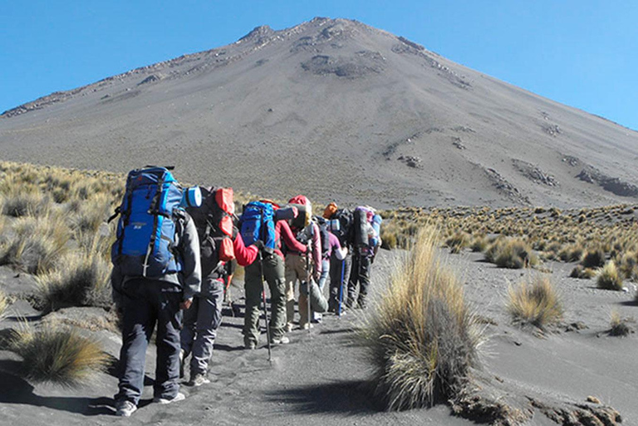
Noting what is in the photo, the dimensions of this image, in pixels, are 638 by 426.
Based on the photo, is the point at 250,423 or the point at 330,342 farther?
the point at 330,342

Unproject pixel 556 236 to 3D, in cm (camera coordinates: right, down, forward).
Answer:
(1042, 104, 2347)

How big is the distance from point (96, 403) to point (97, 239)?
4531 mm

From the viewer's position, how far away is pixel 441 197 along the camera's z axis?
5631 cm

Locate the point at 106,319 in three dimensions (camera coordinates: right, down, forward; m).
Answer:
(-2.33, 1.16, 5.88)

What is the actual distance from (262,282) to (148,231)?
2230 millimetres

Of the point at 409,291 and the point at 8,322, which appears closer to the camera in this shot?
the point at 409,291

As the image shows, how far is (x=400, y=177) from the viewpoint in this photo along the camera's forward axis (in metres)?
64.8

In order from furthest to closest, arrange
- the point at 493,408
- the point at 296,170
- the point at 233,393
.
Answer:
the point at 296,170, the point at 233,393, the point at 493,408

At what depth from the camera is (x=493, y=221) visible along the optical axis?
1307 inches

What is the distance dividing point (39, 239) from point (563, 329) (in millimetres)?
7815

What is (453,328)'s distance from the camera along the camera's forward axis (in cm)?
448

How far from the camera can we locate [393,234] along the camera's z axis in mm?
19344

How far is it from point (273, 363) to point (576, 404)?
9.43ft

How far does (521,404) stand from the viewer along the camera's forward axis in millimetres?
4180

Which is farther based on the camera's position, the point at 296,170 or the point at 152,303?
the point at 296,170

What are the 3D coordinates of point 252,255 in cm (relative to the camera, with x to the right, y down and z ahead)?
(-65, 41, 517)

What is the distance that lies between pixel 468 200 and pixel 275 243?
53701 mm

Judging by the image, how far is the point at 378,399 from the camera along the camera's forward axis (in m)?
4.38

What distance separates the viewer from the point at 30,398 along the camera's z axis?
398 centimetres

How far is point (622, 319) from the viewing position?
8.57m

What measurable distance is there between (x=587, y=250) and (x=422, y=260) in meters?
15.3

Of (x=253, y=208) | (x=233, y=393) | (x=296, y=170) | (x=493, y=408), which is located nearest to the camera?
(x=493, y=408)
